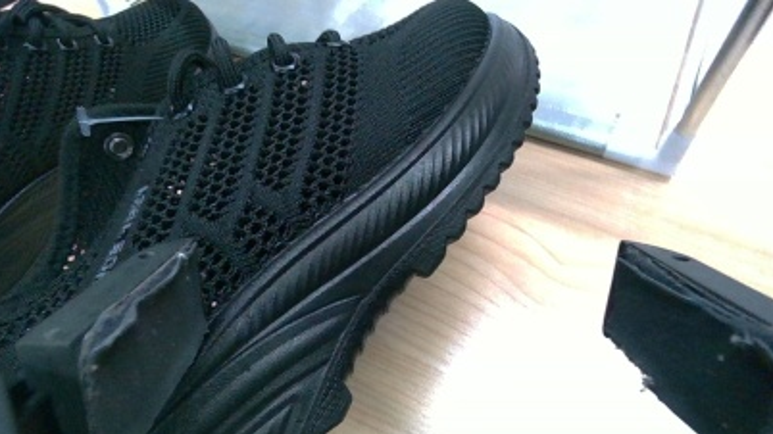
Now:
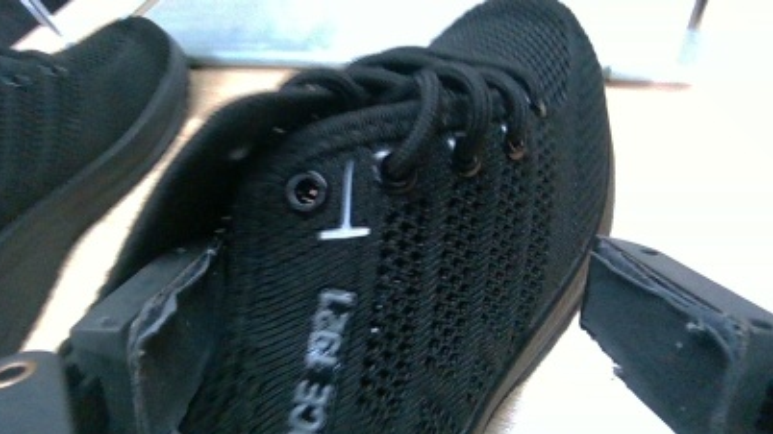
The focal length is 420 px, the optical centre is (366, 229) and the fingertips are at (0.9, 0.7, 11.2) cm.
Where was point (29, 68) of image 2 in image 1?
[80, 33]
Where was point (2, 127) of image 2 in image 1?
[48, 86]
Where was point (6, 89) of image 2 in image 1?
[56, 50]
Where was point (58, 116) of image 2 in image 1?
[99, 83]
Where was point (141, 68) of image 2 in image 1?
[180, 49]
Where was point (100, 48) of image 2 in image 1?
[146, 25]
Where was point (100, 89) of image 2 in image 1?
[142, 63]
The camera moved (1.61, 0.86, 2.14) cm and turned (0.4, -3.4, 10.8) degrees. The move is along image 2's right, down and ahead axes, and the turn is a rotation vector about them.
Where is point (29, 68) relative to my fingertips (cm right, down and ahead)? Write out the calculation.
Match in image 1: (80, 33)
Lens distortion: small
With the camera's turn undone = (80, 33) rotated by (-0.4, 3.4, -10.8) degrees = (86, 96)
Disparity in x = 86 - 29 = 57 px
Pixels from centre = 86 - 366 = -280 px
Depth = (focal length × move right - pixels from centre × move ahead) / disparity = (420 × 1.61 - (-280) × 2.14) / 57 = (676.2 - (-599.2)) / 57 = 1275.4 / 57 = 22.4 cm
Right of the camera ≈ -18.2 cm
Down from the camera ≈ -8.8 cm
Offset = (right, down, depth) - fingertips = (-18.2, -8.8, 22.4) - (0.9, 0.7, 11.2) = (-19.1, -9.5, 11.2) cm
Is that point where the fingertips would close? no
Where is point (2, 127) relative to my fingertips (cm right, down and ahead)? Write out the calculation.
Match in image 1: (48, 86)
Lens distortion: small
With the camera's turn undone = (48, 86) rotated by (-0.4, 3.4, -10.8) degrees = (66, 152)
Disparity in x = 66 - 2 = 64 px
Pixels from centre = 66 - 366 = -300 px
Depth = (focal length × move right - pixels from centre × move ahead) / disparity = (420 × 1.61 - (-300) × 2.14) / 64 = (676.2 - (-642)) / 64 = 1318.2 / 64 = 20.6 cm
Right of the camera ≈ -18.0 cm
Down from the camera ≈ -5.1 cm
Offset = (right, down, depth) - fingertips = (-18.0, -5.1, 20.6) - (0.9, 0.7, 11.2) = (-18.9, -5.8, 9.4) cm
Is that point where the fingertips would close? no
